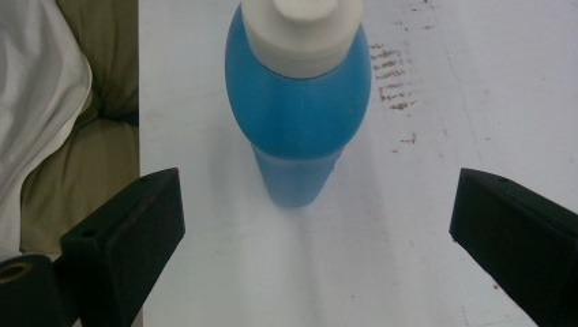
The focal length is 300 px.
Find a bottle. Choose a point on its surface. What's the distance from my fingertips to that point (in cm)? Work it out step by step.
Where the fingertips would meet: pixel (312, 180), depth: about 11.2 cm
Bottle: pixel (297, 71), depth: about 8.3 cm
Ahead = object depth - fingertip depth = 8.3 - 11.2 = -2.9 cm
Right of the fingertips: about -0.6 cm
Down from the fingertips: about -3.2 cm
Total distance = sqrt(ahead^2 + right^2 + down^2) = sqrt((-2.9)^2 + (-0.6)^2 + (-3.2)^2) = 4.4 cm
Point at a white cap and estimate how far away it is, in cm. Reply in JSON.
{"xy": [301, 30], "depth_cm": 6.8}
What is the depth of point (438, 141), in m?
0.268
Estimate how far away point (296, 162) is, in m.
0.106
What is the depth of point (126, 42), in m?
0.414
